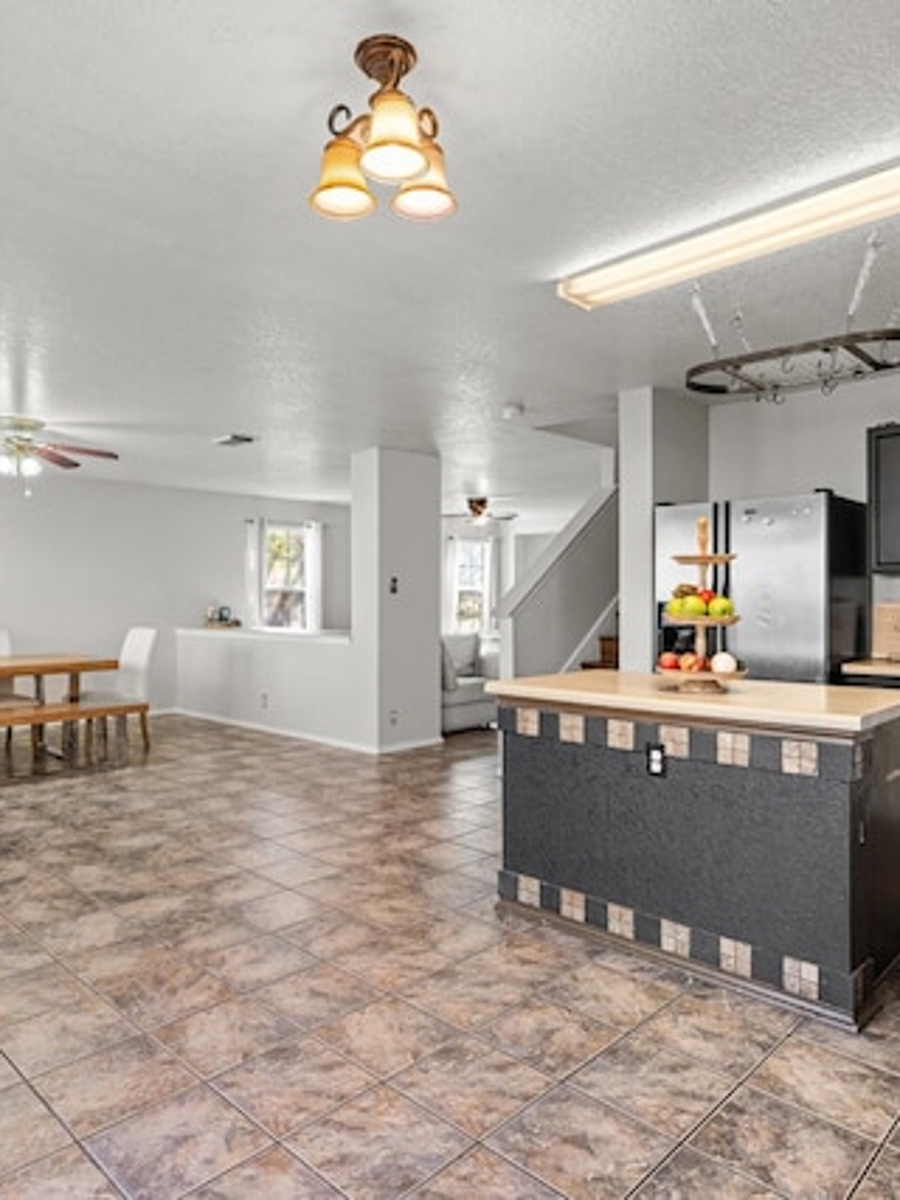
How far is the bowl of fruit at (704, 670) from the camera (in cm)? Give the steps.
Endpoints: (654, 672), (745, 672)
True span: about 31.2 cm
Span in the image = 745 - 654 = 91 px
Focal length: about 850 px
Distance = focal length * true span / span in the image = 850 * 31.2 / 91 = 291.4 cm
